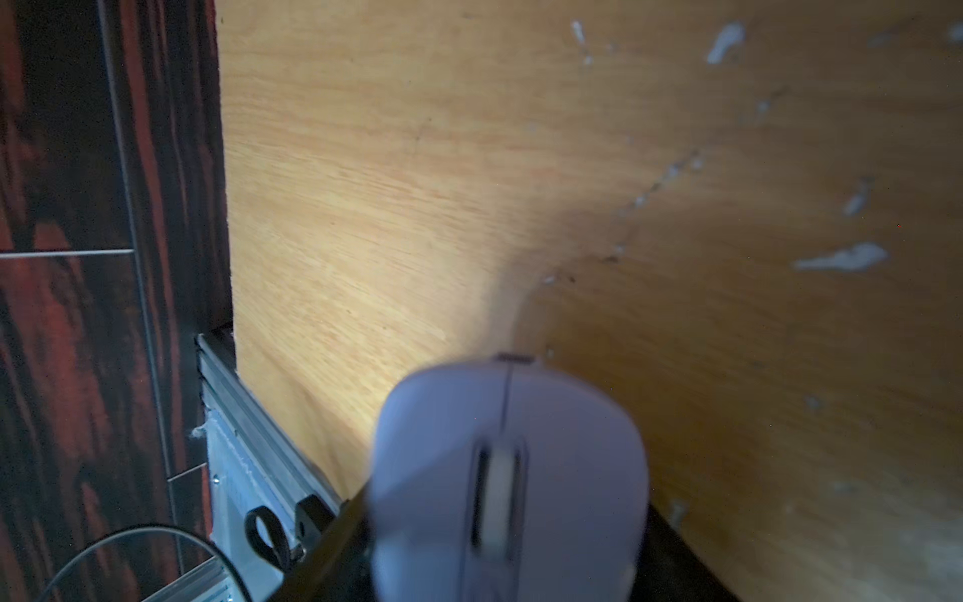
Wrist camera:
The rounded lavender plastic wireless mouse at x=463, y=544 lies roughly 2.8 cm from the fingertips.
